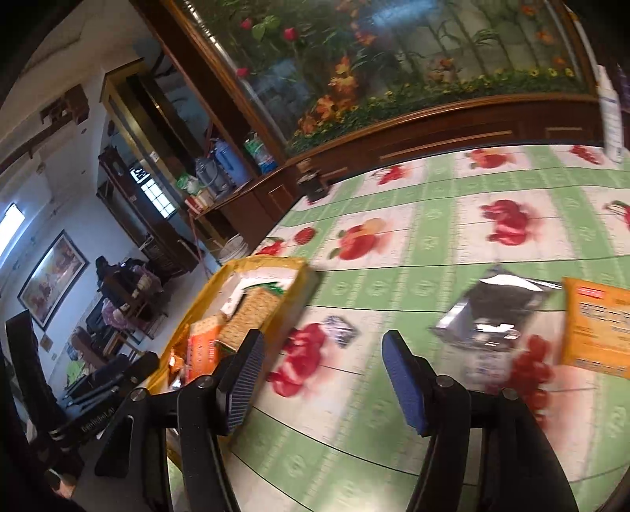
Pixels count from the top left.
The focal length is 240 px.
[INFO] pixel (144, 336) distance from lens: 270.8 centimeters
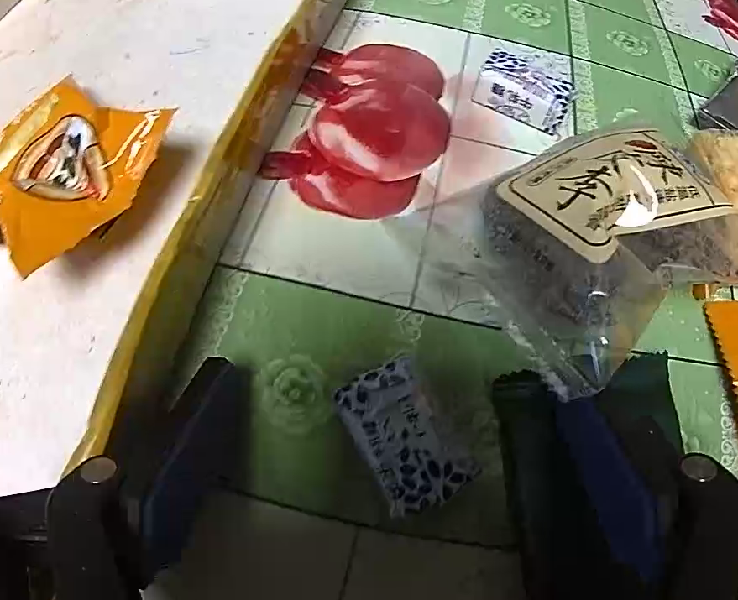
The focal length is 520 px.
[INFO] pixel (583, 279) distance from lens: 11.4 centimeters
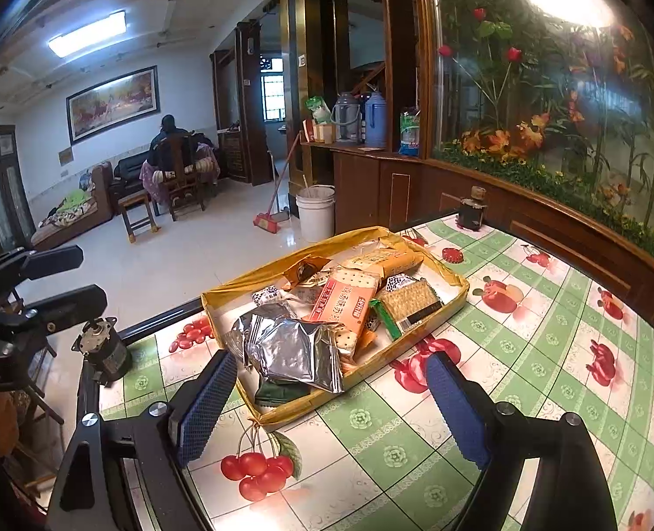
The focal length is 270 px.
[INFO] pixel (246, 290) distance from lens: 34.4 centimeters
